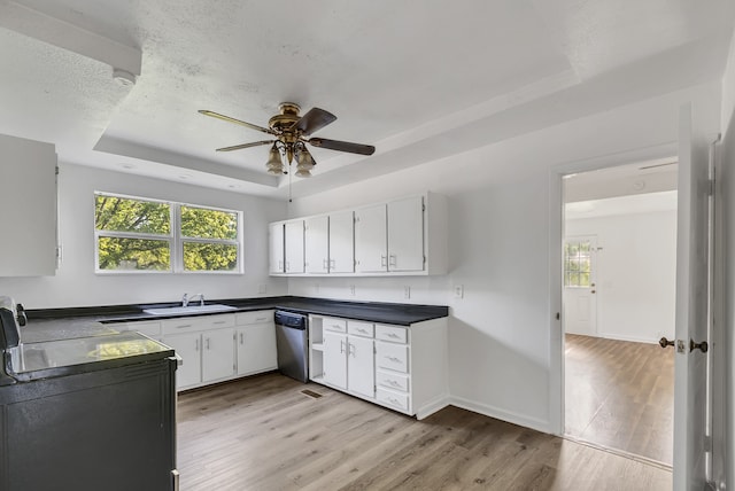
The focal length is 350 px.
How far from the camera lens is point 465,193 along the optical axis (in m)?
3.33

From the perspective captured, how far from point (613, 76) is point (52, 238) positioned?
3691mm

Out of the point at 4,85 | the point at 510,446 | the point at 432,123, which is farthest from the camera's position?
the point at 432,123

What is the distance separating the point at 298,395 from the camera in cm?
361

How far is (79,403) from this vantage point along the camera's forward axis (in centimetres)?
147

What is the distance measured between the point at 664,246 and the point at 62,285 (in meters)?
8.49

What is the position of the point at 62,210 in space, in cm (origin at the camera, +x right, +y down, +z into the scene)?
(-305, -35, 353)

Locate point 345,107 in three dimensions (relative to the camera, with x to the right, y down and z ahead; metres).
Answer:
(-0.17, -1.07, 2.72)

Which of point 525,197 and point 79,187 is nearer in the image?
point 525,197

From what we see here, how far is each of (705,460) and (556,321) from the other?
106 cm

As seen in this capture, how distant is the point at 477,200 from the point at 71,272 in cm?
408

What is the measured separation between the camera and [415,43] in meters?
1.94

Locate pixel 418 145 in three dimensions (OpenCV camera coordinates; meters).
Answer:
(0.46, -0.91, 3.18)

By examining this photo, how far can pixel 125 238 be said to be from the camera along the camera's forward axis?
156 inches

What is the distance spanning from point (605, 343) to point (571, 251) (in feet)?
6.53

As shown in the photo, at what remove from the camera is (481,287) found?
3164mm

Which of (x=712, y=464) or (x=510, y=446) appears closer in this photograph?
(x=712, y=464)

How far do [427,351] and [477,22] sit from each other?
2506mm

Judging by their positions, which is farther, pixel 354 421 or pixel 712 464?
pixel 354 421

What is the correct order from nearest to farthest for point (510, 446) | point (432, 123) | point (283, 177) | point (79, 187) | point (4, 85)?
1. point (4, 85)
2. point (510, 446)
3. point (432, 123)
4. point (79, 187)
5. point (283, 177)

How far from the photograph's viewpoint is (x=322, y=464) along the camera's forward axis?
2334 mm

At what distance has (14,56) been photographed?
1685mm

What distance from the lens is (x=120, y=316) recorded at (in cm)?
354
